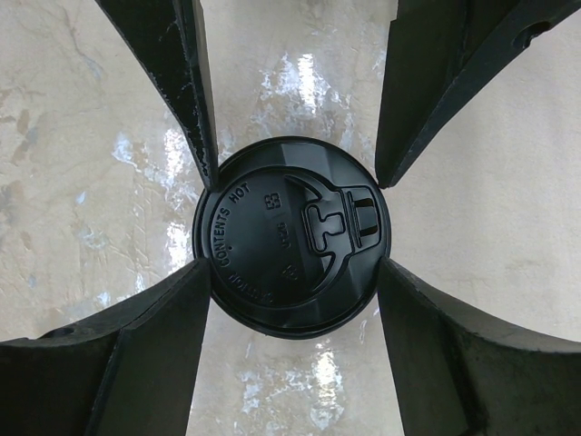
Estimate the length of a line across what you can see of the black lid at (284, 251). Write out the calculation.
Real size ~ 8.5 cm
Edge pixels: (258, 329), (323, 142)
Size in the image = sqrt((323 - 258)**2 + (329 - 142)**2) = 198 px
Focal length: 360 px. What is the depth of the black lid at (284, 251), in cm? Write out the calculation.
Distance from the camera = focal length * real size / size in the image = 360 * 8.5 / 198 = 15.5 cm
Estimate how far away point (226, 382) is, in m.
0.258
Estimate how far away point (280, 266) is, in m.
0.150
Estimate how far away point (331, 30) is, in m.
0.282
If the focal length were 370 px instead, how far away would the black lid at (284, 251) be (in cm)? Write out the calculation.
Distance from the camera = focal length * real size / size in the image = 370 * 8.5 / 198 = 15.9 cm
